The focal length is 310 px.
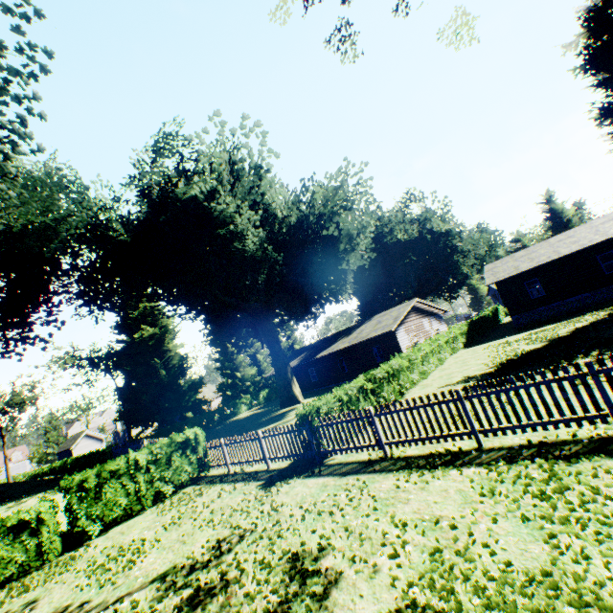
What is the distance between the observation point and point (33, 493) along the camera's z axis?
16.1 metres

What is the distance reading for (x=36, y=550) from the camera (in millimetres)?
9422

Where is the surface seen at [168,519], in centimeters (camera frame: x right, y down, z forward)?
(-442, 681, 980)

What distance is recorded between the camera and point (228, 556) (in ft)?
20.7

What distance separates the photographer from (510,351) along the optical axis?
56.7ft

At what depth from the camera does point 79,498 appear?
34.5 feet

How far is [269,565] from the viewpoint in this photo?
17.8 ft

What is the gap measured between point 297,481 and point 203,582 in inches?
150

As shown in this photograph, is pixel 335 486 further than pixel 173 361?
No

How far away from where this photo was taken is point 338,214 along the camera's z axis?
22047mm

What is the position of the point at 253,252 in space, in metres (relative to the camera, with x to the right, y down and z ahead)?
(-3.82, -3.88, 22.00)

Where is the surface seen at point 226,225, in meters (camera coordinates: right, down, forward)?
(-5.88, -5.95, 22.52)

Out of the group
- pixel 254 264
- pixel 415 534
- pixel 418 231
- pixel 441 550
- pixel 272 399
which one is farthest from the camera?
pixel 272 399

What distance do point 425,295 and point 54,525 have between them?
4835 centimetres

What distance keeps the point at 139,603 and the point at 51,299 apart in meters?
26.9

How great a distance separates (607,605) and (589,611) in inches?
6.8

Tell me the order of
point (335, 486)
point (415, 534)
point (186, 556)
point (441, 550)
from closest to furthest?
point (441, 550) → point (415, 534) → point (186, 556) → point (335, 486)

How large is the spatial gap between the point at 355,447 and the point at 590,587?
6.41m

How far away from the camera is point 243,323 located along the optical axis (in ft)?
108

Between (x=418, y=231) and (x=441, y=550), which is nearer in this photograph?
(x=441, y=550)

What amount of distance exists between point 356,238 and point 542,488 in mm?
20709

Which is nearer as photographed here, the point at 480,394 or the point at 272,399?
the point at 480,394

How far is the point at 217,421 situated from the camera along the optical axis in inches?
1651
